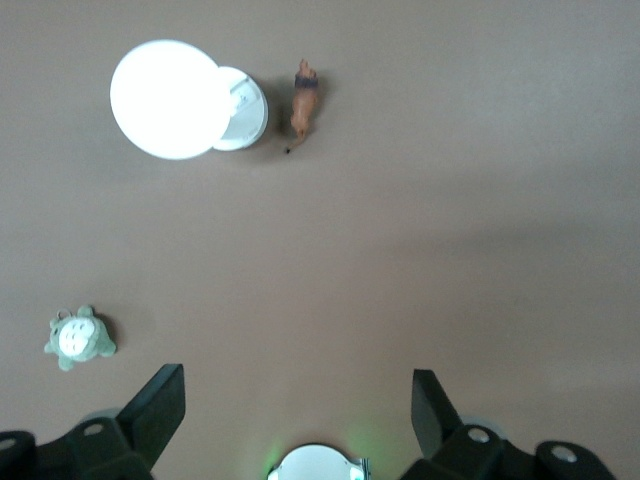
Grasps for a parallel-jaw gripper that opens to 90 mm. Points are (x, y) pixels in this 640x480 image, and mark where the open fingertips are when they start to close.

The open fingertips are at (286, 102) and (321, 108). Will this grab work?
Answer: Yes

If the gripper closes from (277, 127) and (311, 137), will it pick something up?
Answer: No

